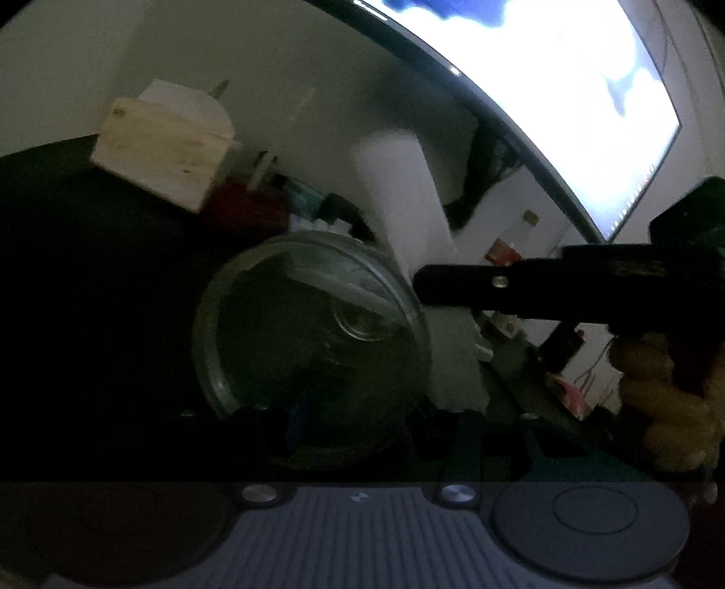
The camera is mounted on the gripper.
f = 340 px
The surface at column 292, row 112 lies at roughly 20 inches from the camera.
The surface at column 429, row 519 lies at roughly 2 inches from the camera.
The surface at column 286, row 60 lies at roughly 17 inches from the camera.
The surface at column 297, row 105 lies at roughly 20 inches from the camera.
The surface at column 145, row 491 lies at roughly 2 inches from the camera.
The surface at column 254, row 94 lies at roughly 18 inches from the camera.
